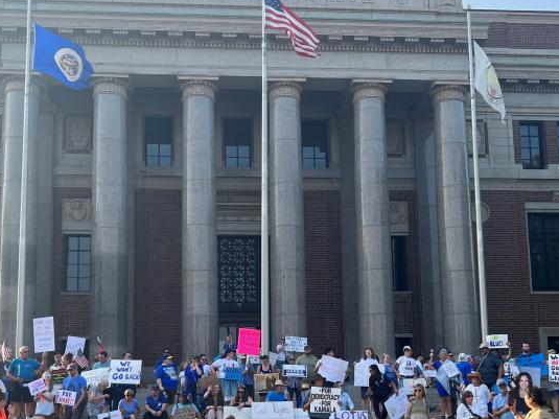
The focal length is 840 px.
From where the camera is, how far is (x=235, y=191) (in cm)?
3473

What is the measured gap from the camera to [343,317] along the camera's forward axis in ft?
112

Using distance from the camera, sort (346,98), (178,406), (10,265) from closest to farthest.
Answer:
1. (178,406)
2. (10,265)
3. (346,98)

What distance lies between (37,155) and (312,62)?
10.8m

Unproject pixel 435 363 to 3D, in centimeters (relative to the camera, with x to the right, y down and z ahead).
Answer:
(445, 439, 2389)

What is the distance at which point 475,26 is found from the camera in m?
32.5

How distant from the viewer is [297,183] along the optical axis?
1188 inches

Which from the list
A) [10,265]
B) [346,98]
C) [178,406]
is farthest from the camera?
[346,98]

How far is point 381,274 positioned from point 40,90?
47.0 feet

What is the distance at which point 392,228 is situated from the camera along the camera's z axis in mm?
35035

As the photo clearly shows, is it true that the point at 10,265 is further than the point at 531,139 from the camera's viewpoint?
No

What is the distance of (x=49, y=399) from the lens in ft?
57.8

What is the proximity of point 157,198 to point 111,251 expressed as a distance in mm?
5871

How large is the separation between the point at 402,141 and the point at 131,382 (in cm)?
1941

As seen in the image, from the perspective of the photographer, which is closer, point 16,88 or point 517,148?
point 16,88

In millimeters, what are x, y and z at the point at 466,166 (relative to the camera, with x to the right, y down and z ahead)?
(6900, -1573, 31124)

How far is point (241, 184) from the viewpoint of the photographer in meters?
34.8

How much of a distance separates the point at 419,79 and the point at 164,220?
11586mm

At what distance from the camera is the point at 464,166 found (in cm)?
3125

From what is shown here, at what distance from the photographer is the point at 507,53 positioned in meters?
37.6

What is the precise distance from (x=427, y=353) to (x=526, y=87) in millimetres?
12729

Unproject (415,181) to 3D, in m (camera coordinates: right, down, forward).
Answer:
(5.71, -1.18, 35.43)

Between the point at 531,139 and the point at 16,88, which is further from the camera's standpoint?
the point at 531,139
